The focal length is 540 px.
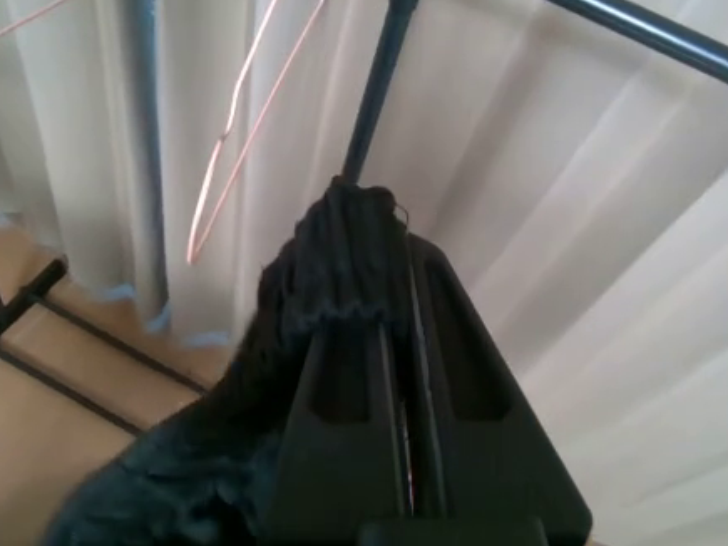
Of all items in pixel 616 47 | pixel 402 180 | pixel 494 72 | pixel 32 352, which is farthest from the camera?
pixel 32 352

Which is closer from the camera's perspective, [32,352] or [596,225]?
[596,225]

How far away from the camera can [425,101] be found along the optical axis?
0.692 meters

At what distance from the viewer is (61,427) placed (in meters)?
1.239

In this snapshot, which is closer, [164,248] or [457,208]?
[457,208]

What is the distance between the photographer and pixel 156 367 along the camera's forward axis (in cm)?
137.1

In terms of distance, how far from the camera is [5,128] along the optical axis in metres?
1.139

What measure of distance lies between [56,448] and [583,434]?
114.2cm

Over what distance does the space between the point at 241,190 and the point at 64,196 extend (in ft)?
1.686

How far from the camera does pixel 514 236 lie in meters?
0.774

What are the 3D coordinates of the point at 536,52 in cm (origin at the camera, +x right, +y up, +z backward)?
(19.4, 24.7, -61.5)

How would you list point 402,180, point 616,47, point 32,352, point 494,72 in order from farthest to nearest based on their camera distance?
point 32,352 > point 402,180 > point 494,72 > point 616,47

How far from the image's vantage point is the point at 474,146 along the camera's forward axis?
77.3 centimetres

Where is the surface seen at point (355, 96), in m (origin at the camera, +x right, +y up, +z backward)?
(-0.011, 0.245, -0.755)

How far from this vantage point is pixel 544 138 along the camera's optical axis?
66.7 centimetres

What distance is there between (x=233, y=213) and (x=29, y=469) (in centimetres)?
74.0

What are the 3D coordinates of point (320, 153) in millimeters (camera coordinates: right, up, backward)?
(-71, 196, -893)

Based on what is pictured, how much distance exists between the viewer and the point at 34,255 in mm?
1482

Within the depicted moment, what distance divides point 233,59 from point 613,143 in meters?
0.539

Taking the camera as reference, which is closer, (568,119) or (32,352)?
(568,119)

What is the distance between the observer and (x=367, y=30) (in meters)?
0.671

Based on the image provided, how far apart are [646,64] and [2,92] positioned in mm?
1137

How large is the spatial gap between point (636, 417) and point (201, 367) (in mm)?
1006
